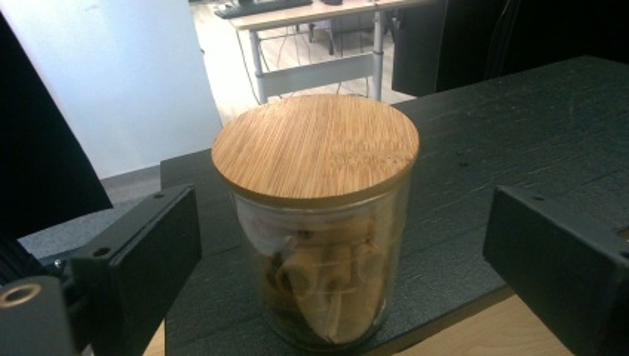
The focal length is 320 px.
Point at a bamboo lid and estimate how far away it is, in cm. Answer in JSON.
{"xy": [313, 152], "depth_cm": 9.8}
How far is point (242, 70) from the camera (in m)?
2.686
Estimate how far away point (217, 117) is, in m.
1.645
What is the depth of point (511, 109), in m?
0.294
